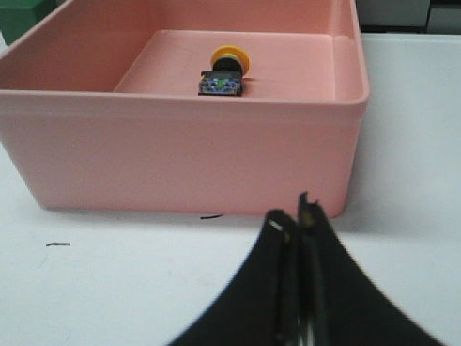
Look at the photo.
Current distance from fingertips to the pink bin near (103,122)?
A) 76.3 cm
B) 19.8 cm
C) 10.1 cm
D) 38.9 cm
Answer: B
